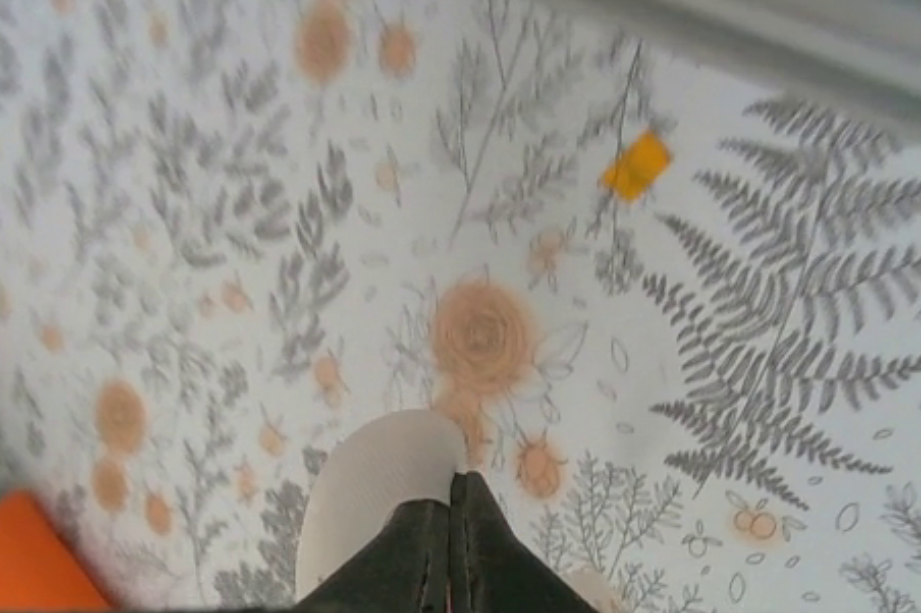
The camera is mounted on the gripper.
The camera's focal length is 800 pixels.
Along the line the hand is pointing, how far ahead of the fingertips does the orange paper located at (17, 569) lie? Answer in centimeters.
Answer: 12
How much do the fingers need to go left or right to get in line with the orange paper located at (17, 569)? Answer in centimeters. Count right as positive.
Answer: -24
